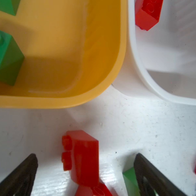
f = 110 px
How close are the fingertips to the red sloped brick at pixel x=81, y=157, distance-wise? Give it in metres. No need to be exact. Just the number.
0.01
